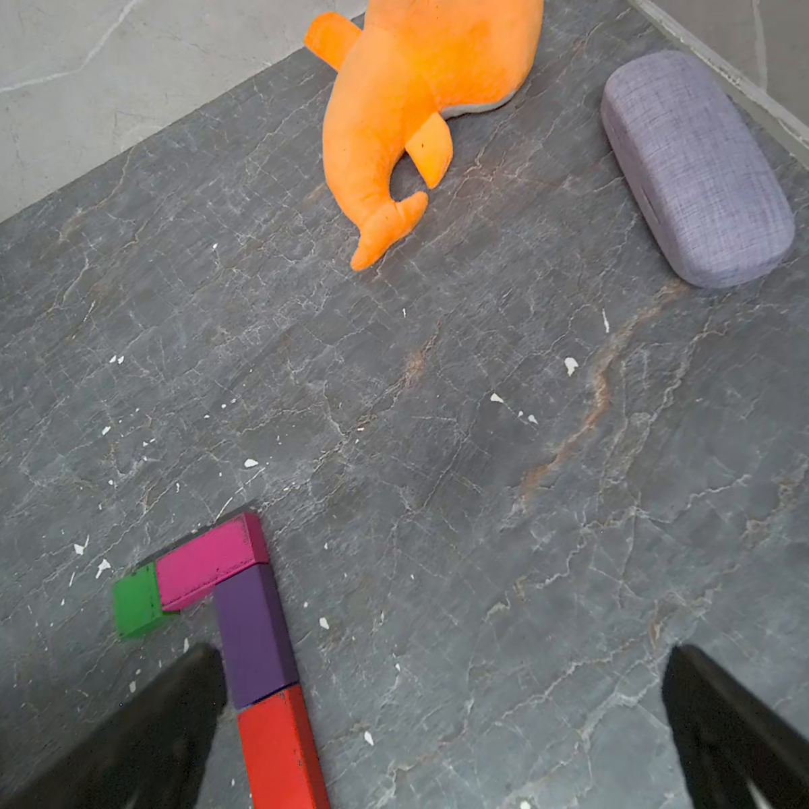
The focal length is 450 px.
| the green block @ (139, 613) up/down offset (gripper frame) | down: 12.4 cm |
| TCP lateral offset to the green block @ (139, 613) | left: 17.7 cm |
